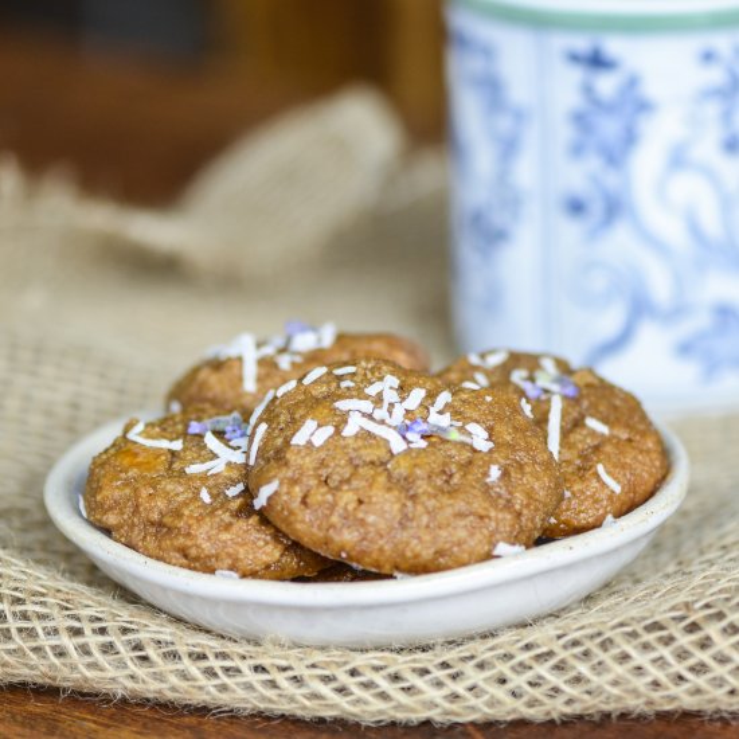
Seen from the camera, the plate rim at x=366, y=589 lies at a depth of 416 mm.
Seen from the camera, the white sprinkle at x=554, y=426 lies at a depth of 464 mm.
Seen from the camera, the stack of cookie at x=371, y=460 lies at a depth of 431 mm.
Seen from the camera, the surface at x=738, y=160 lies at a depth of 573 mm.
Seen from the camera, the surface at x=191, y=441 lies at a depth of 466 mm.
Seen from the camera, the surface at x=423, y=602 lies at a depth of 423 mm.
